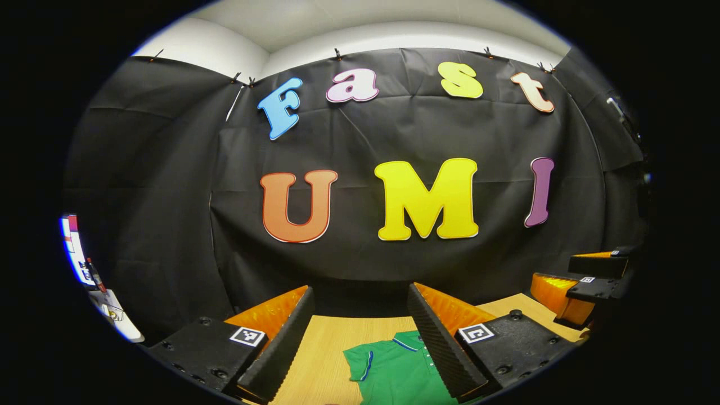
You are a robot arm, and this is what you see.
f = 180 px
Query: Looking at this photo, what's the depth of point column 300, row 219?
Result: 43.7 centimetres
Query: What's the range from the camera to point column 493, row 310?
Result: 37.5 centimetres
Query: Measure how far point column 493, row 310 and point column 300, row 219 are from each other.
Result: 70.1 centimetres
